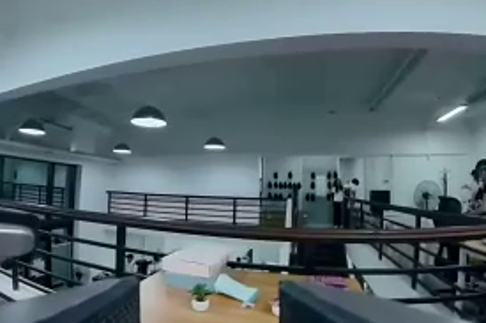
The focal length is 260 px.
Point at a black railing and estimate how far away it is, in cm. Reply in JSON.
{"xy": [168, 209], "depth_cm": 762.5}
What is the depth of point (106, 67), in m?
2.00
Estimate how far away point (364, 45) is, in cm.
151.1
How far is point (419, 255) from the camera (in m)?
2.43
